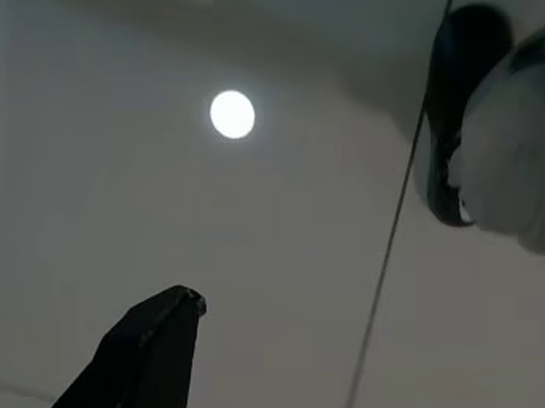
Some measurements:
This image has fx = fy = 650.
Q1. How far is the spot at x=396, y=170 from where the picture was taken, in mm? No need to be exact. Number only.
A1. 597

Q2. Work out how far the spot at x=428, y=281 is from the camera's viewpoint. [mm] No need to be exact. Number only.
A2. 628

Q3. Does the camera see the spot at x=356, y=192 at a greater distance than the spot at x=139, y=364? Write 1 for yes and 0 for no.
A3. 1

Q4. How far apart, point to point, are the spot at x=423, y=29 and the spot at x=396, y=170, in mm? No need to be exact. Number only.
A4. 129

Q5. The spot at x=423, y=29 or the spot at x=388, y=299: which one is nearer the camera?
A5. spot at x=423, y=29

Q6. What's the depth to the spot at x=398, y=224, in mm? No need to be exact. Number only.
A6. 615

